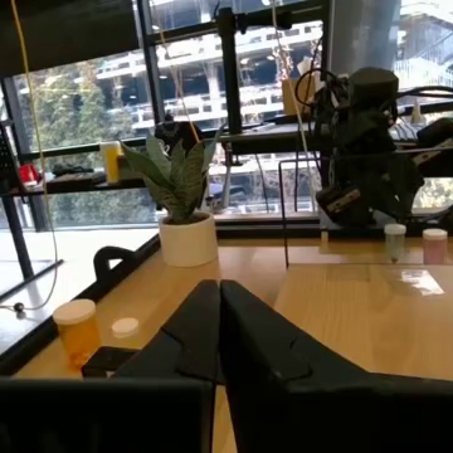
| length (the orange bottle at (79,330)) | 67 mm |
